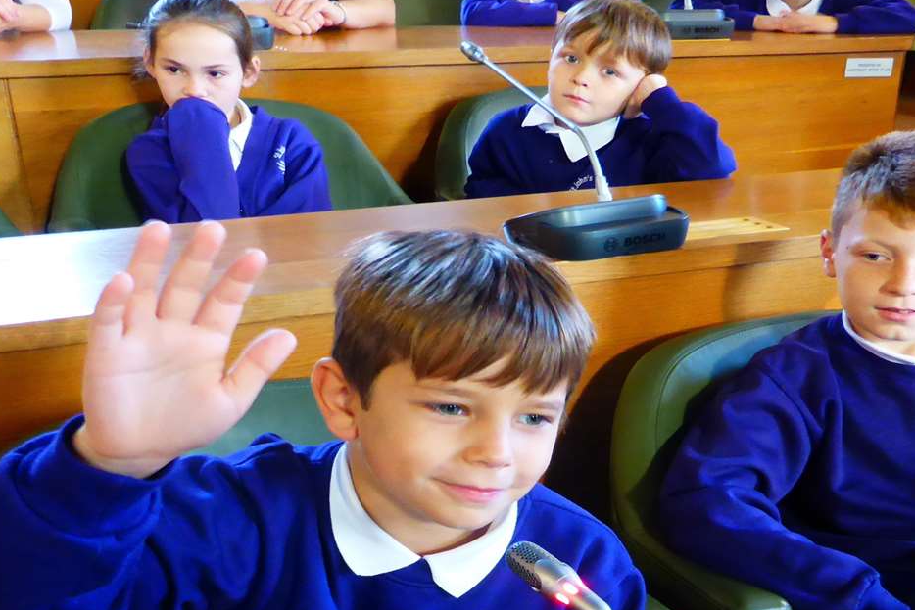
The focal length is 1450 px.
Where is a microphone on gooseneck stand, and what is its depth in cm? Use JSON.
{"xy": [596, 217], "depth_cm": 154.1}
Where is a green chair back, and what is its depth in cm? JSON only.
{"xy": [118, 200], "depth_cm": 223.8}
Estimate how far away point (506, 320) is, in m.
1.098
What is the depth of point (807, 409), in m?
1.481
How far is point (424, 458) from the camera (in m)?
1.089
